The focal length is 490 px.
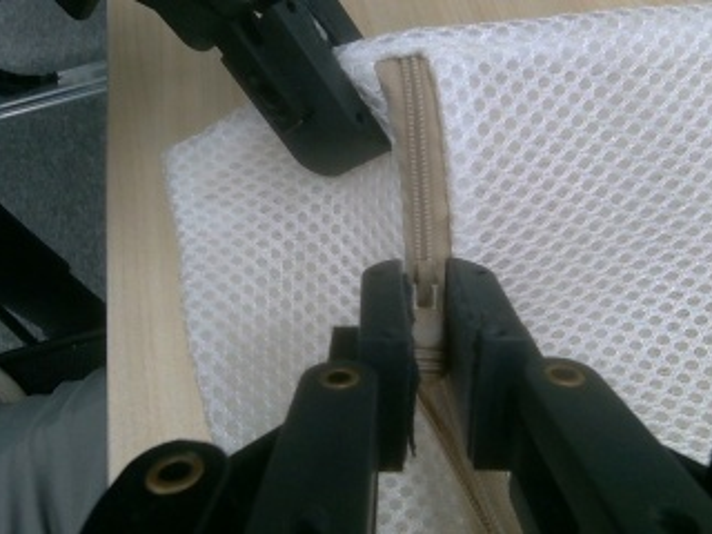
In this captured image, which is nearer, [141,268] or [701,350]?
[701,350]

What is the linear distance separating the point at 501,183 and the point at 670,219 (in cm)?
4.6

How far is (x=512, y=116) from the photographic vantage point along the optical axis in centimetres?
10.8

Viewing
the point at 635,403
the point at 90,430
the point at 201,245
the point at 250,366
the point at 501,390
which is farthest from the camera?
the point at 90,430

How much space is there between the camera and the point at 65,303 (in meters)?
0.350

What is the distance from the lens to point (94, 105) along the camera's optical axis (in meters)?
1.043

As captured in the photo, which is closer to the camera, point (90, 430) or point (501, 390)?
point (501, 390)

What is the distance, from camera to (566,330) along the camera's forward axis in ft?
0.358

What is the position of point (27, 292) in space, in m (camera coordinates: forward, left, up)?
(0.330, 0.218, -0.017)

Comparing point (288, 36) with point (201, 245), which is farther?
point (201, 245)

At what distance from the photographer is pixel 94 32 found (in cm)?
113.0

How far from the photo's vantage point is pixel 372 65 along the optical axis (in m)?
0.104

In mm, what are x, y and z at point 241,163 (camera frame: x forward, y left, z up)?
(148, 34, 31)

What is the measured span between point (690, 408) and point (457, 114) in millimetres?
79

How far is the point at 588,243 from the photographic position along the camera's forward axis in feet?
0.377

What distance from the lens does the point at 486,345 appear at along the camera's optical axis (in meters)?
0.069

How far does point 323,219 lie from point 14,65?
134.8cm

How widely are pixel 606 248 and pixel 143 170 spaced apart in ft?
0.496

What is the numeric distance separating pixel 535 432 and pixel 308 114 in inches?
3.12

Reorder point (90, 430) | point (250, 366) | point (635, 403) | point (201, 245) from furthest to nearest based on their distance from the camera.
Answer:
point (90, 430), point (201, 245), point (250, 366), point (635, 403)

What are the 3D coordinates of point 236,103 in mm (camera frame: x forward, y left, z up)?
(180, 43, 60)

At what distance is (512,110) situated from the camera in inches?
4.22

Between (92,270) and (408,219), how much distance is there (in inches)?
37.00
